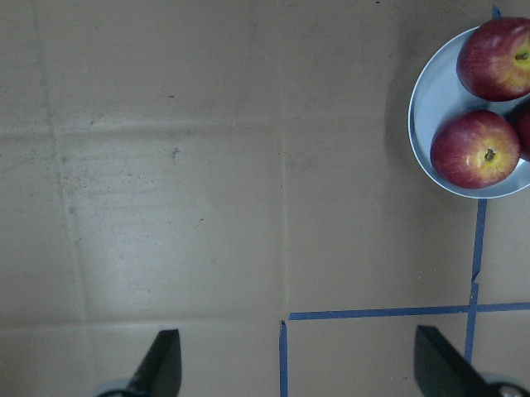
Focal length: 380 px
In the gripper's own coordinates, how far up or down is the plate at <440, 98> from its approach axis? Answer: 140 millimeters up
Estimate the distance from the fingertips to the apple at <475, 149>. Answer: 297 millimeters
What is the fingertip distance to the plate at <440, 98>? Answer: 355 millimeters
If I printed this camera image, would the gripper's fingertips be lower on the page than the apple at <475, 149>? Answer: yes
